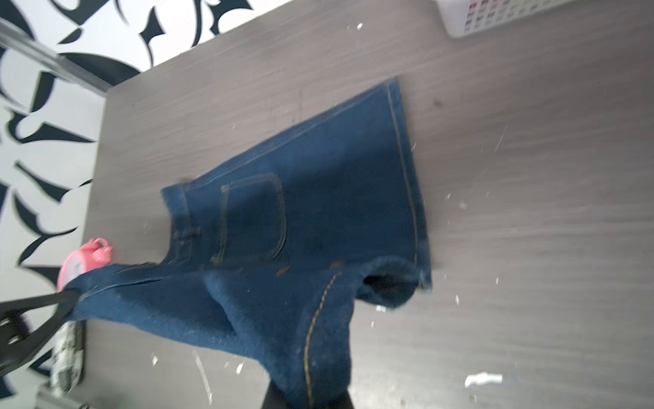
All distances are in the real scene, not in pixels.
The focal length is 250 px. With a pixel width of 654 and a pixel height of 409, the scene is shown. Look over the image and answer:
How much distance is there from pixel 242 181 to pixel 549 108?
406mm

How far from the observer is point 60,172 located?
24.04 inches

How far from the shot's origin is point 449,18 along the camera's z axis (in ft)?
0.987

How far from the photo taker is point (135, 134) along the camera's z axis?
583mm

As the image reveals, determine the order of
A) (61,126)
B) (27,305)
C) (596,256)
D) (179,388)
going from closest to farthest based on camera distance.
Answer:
(596,256), (27,305), (179,388), (61,126)

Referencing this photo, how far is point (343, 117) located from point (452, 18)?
0.160m

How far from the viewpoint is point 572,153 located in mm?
268

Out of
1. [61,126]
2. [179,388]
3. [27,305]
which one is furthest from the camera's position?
[61,126]

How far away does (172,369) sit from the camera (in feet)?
1.324

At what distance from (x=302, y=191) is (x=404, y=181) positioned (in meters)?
0.142

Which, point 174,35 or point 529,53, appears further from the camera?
point 174,35

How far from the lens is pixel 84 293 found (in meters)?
0.288

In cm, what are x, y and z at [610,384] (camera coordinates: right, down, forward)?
(24.1, 14.3, 22.4)

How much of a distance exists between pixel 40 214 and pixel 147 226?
1.081 feet

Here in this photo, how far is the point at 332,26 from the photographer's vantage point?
42.1 cm

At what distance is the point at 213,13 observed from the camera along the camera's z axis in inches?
20.85

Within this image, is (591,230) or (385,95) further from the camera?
(385,95)

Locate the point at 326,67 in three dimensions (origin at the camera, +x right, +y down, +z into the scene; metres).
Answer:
(-0.003, -0.203, 0.408)

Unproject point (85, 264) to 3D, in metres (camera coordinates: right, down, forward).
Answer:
(-0.506, 0.118, 0.495)

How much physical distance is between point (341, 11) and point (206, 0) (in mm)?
293

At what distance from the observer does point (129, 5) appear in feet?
1.668

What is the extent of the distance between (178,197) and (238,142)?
15.0 cm

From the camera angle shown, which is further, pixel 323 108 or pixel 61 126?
pixel 61 126
